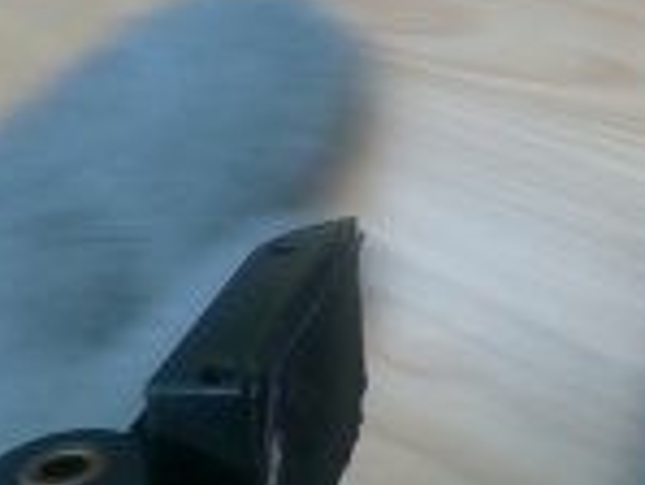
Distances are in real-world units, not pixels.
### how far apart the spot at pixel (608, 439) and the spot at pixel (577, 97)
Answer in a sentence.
The spot at pixel (608, 439) and the spot at pixel (577, 97) are 3.6 inches apart.

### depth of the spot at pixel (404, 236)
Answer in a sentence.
The spot at pixel (404, 236) lies at roughly 9.0 inches from the camera.

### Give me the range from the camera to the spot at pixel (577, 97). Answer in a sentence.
The camera is separated from the spot at pixel (577, 97) by 9.3 inches.

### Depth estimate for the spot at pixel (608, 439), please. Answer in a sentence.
Relative to the camera, the spot at pixel (608, 439) sits at a depth of 7.4 inches.

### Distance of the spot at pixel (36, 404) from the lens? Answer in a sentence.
The range from the camera to the spot at pixel (36, 404) is 7.9 inches.

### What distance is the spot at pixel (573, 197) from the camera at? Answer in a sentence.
The spot at pixel (573, 197) lies at roughly 8.7 inches from the camera.

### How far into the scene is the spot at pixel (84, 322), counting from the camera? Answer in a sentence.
The spot at pixel (84, 322) sits 8.3 inches from the camera.

